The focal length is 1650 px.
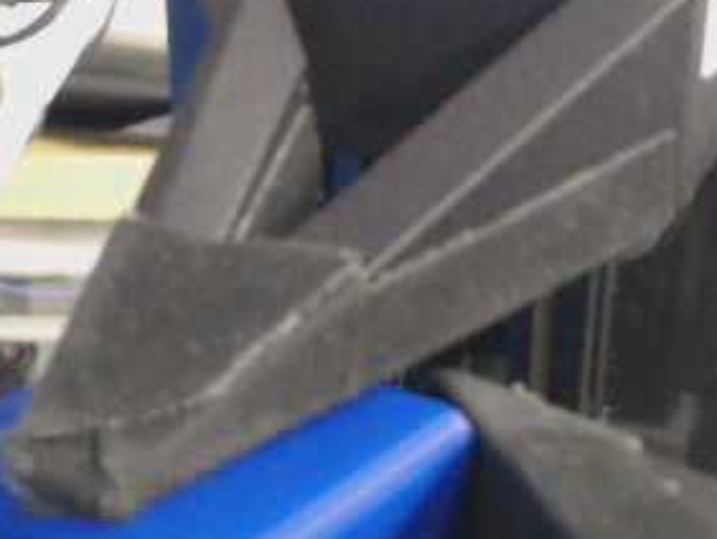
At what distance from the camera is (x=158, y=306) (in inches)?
5.51

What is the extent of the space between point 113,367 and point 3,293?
96.79 inches

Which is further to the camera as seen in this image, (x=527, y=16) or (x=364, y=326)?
(x=527, y=16)

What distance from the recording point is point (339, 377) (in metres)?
0.140

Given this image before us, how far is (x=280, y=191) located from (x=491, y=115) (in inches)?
0.97

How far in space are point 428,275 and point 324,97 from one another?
0.050 metres

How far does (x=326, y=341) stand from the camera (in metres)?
0.138

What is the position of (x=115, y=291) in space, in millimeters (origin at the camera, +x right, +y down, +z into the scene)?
(-21, 2, 143)

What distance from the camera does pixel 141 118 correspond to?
7.863ft

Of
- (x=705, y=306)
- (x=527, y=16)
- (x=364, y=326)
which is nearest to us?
(x=364, y=326)

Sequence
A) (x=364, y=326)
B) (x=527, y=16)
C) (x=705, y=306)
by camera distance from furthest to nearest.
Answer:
(x=705, y=306)
(x=527, y=16)
(x=364, y=326)

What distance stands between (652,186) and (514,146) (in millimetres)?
24

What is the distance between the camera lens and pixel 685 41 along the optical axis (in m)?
0.171

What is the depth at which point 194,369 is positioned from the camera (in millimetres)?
143

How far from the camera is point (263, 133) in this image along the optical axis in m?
0.171

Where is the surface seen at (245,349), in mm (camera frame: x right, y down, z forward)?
(-9, 6, 133)

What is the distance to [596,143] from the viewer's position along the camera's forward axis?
16.4 cm

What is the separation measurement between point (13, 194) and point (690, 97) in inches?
90.18

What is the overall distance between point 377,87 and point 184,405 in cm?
5.8

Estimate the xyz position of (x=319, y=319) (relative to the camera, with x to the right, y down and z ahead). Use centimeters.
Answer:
(-0.3, 0.4, 13.7)

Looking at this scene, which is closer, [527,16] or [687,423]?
[527,16]

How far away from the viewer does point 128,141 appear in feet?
7.856
